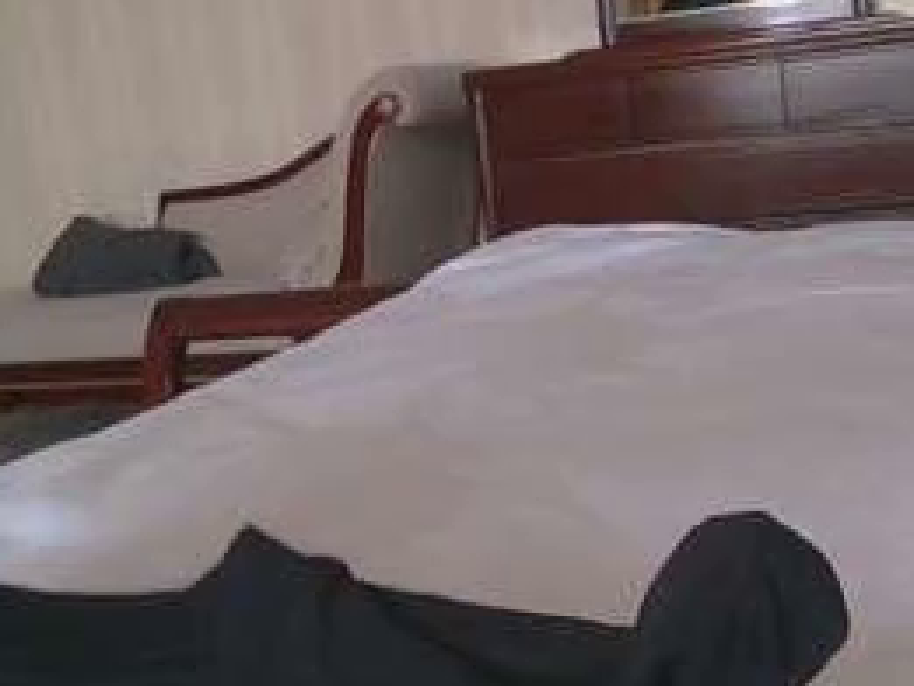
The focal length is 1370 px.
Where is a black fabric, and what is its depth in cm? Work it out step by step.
Location: (103, 257)
Edges: (43, 257), (211, 257)
Apparent size = 211 - 43 = 168 px
Actual size ≈ 46.3 cm
Depth = focal length · actual size / apparent size = 1370 · 46.3 / 168 = 377.6 cm
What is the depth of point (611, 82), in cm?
317.1
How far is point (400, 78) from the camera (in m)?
3.08
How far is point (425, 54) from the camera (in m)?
3.75
